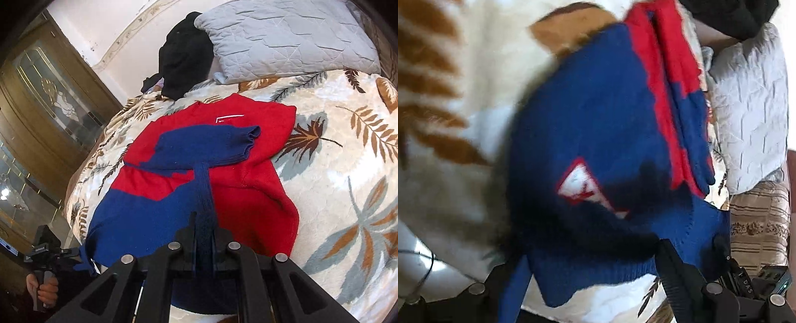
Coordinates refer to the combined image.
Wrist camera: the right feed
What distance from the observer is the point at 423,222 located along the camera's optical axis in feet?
0.286

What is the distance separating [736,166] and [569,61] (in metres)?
0.764

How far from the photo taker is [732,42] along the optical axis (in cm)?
55.5

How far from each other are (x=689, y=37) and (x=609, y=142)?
0.472m

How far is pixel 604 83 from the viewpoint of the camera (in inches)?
6.23

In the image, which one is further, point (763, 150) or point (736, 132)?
point (763, 150)

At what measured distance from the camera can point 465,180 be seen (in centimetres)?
9.6

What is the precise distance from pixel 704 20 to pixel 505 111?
682 mm

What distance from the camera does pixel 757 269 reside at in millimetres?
610

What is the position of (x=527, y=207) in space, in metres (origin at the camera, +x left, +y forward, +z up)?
(0.036, 0.116, -0.024)

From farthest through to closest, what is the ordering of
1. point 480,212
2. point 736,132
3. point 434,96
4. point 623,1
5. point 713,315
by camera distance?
point 736,132 > point 623,1 > point 480,212 > point 434,96 > point 713,315

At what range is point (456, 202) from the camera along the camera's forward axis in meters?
0.095

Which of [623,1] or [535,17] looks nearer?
[535,17]

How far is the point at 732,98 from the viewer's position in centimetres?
53.6

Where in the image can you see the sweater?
(595,166)

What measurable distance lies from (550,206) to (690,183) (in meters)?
0.315

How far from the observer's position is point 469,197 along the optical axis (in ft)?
0.325

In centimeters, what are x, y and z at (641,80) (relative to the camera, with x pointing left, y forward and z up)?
(-4.2, 20.9, 7.8)
